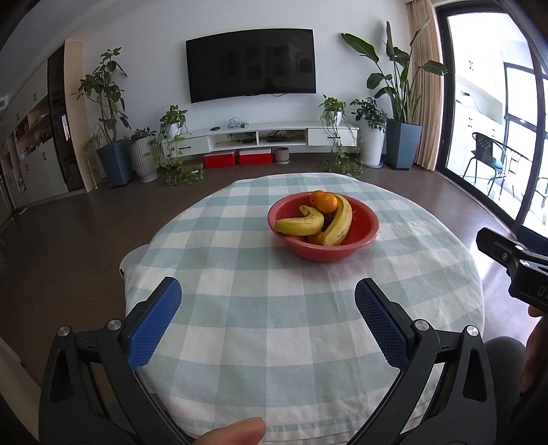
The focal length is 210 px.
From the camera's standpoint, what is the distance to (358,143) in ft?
6.488

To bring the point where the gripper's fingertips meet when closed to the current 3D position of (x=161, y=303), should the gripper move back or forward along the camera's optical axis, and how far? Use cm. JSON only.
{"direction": "back", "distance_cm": 4.4}

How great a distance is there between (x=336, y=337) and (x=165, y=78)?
2602 mm

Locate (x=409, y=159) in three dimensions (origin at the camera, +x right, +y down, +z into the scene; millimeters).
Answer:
(1611, -673, 1932)

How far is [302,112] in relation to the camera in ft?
6.863

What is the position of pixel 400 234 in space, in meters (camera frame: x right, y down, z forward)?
(0.282, 0.032, 0.382)

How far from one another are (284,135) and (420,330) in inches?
91.46

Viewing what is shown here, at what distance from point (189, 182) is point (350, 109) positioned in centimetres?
186.7

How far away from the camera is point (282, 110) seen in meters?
2.093

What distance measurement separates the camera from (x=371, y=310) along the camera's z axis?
3.50 inches

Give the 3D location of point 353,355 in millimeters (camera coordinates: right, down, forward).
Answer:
(104, 163, 199)

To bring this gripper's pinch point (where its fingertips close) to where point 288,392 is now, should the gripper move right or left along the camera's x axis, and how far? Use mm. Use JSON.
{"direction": "right", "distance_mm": 23}

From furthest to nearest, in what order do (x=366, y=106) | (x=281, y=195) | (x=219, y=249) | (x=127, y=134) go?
(x=127, y=134)
(x=366, y=106)
(x=281, y=195)
(x=219, y=249)

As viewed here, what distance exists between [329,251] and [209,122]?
227.9cm

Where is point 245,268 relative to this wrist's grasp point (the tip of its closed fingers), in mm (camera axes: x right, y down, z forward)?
(-36, 46, 208)

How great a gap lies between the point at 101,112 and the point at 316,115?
2669 millimetres

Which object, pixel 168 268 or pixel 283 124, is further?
pixel 283 124

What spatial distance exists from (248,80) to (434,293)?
7.472 ft

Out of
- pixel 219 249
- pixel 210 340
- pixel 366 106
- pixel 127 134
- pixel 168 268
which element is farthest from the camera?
pixel 127 134

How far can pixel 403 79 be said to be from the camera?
148.8 cm

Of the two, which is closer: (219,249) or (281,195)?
(219,249)

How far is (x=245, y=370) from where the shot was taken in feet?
0.637

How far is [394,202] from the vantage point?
49.4cm

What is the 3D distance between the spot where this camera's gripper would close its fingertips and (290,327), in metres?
0.157

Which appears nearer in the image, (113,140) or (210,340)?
(210,340)

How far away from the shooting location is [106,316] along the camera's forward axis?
2.488ft

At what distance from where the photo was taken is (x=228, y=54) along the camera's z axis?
5.455ft
